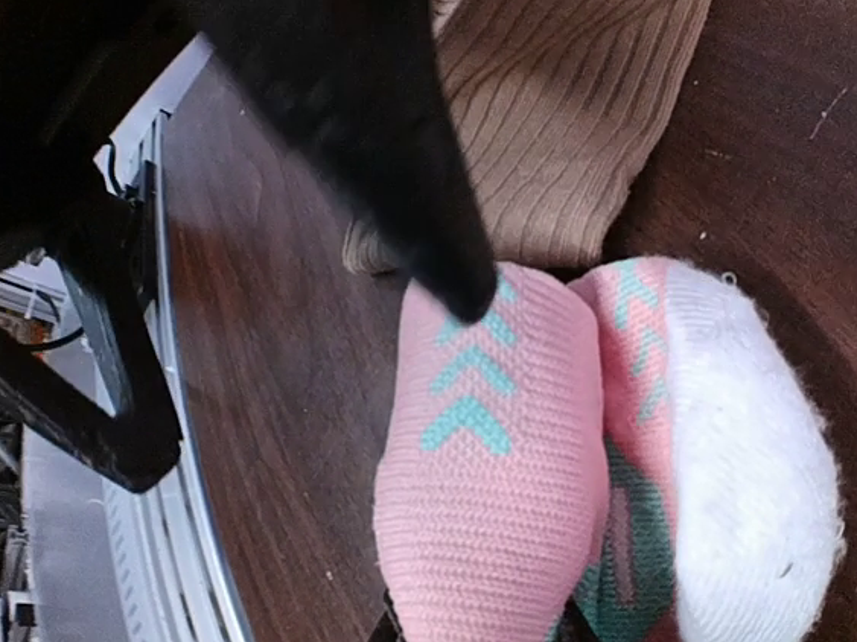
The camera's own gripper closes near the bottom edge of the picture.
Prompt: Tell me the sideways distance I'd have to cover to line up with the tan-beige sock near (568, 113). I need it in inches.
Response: Right 0.7 in

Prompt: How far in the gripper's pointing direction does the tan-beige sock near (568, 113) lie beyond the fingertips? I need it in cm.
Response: 5.7 cm

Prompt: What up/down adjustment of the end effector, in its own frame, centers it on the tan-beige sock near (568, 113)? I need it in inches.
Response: Up 3.5 in

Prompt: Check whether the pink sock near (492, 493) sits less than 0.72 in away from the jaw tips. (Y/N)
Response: N

